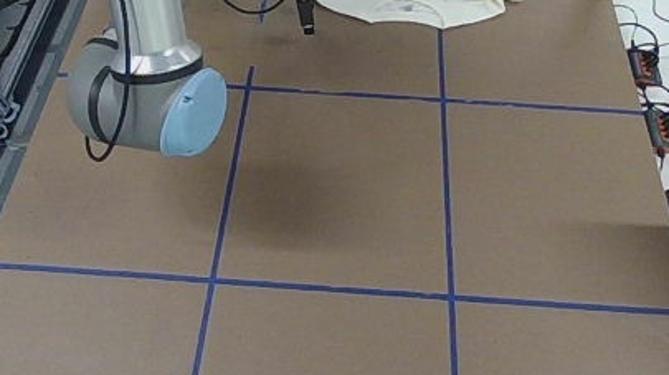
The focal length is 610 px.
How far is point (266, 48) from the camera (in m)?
1.311
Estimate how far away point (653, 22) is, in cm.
150.4
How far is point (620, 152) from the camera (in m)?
1.167
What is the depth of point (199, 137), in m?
0.779
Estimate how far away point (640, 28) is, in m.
1.488
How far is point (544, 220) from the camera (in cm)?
108.9
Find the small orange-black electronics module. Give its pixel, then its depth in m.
(643, 63), 1.383 m
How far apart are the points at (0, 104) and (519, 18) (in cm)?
175.5
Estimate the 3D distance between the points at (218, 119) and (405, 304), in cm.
44.8
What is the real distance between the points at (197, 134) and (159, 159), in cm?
41.6
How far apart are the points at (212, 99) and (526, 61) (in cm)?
77.2
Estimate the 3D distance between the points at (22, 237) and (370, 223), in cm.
60.9
